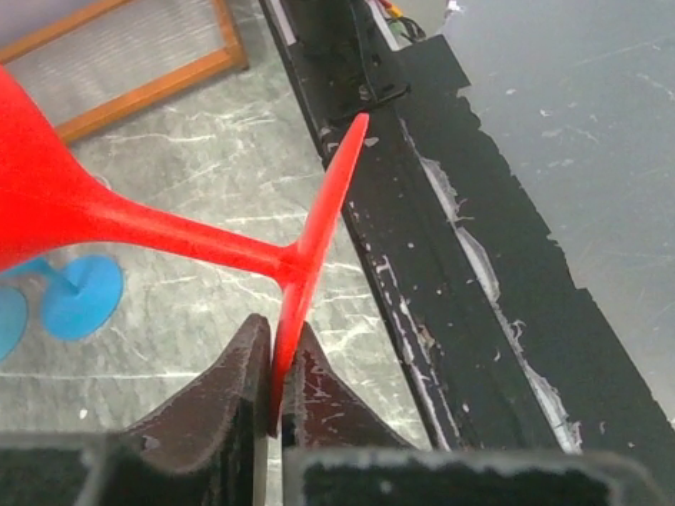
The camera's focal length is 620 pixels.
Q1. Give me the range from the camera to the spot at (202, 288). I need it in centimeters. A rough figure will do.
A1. roughly 46 cm

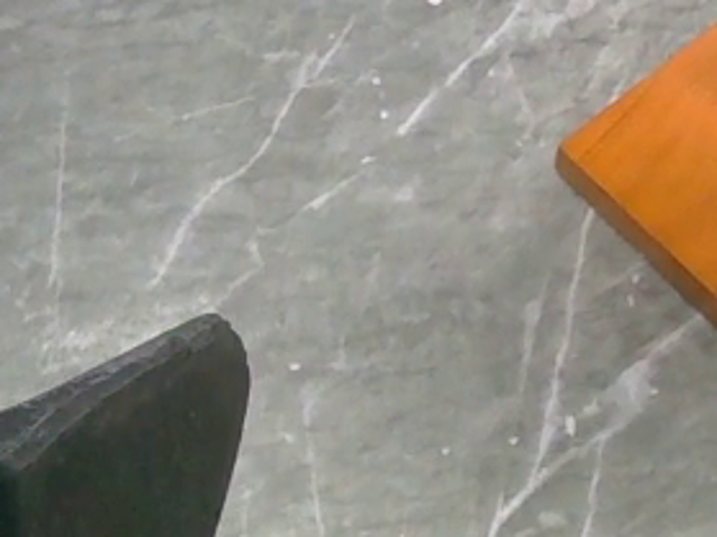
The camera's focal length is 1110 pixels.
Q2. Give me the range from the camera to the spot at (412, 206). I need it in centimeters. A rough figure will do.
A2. roughly 41 cm

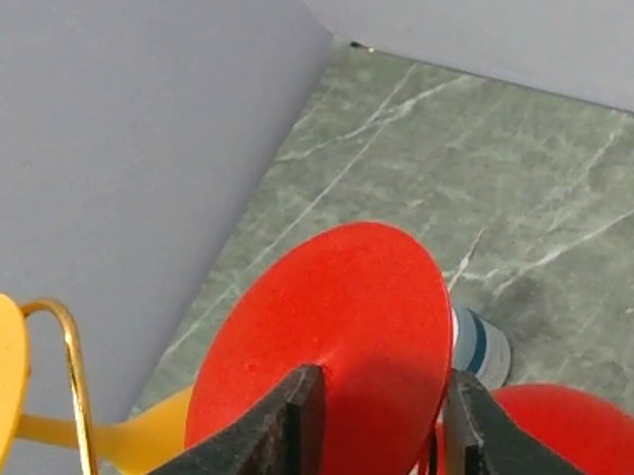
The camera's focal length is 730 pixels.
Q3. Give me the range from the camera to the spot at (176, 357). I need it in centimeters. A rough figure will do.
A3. roughly 74 cm

